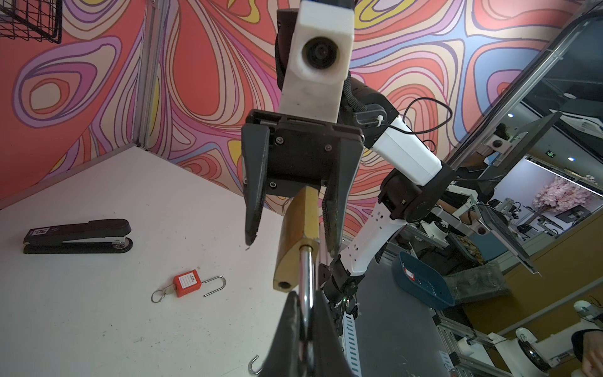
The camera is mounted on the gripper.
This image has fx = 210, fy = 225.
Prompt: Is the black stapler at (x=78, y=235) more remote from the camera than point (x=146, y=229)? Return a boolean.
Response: false

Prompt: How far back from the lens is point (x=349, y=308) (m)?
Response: 0.638 m

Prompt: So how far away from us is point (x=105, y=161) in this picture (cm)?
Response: 61.9 cm

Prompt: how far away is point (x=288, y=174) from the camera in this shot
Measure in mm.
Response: 193 mm

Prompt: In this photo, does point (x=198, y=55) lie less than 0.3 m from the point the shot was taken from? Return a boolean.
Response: false

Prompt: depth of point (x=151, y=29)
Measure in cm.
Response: 60.8 cm

